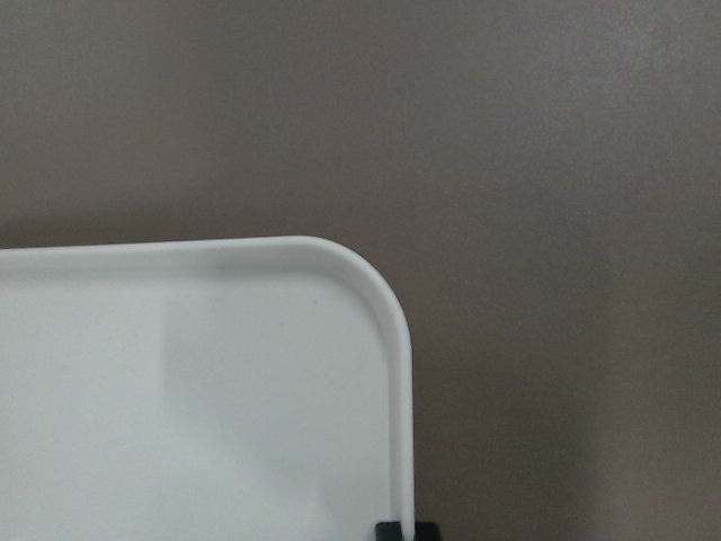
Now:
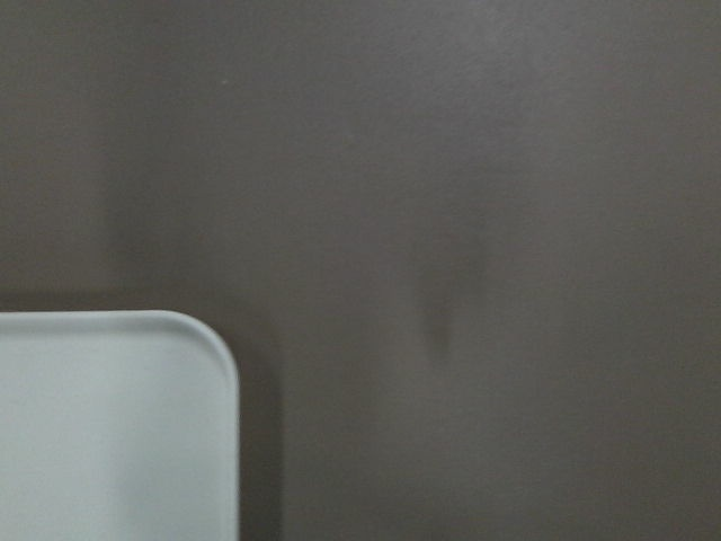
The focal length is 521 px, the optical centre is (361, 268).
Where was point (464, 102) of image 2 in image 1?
out of view
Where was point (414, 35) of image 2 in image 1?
out of view
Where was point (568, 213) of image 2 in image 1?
out of view
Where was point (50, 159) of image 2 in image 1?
[307, 72]
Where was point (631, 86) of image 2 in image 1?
out of view
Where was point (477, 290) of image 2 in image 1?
out of view
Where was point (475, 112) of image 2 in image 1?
out of view
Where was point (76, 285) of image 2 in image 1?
[324, 215]
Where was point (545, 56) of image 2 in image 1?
out of view
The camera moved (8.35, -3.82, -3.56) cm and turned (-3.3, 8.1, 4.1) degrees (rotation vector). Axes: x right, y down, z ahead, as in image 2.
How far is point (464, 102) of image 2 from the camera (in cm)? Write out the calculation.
Same point in image 1: out of view, so can't triangulate
Depth by eye: about 22.7 cm
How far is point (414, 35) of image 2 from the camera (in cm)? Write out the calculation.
Same point in image 1: out of view, so can't triangulate
Depth by eye: about 22.7 cm
